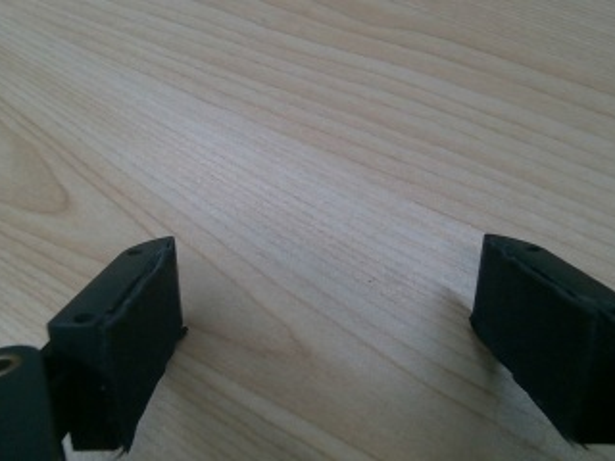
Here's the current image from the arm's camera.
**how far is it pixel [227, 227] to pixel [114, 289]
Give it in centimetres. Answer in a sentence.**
The estimated distance from pixel [114, 289] to pixel [227, 227] is 5.2cm.

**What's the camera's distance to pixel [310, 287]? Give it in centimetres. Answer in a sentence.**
The picture puts pixel [310, 287] at a depth of 11.0cm.

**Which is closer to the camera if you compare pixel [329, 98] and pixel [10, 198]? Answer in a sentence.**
Looking at pixel [329, 98] and pixel [10, 198], what sits nearer the lens is pixel [10, 198].

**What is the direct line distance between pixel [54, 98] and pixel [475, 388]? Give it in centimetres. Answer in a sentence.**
The actual distance between pixel [54, 98] and pixel [475, 388] is close to 15.6cm.

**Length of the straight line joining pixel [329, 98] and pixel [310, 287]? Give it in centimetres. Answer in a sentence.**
A straight line from pixel [329, 98] to pixel [310, 287] would be 6.9cm long.

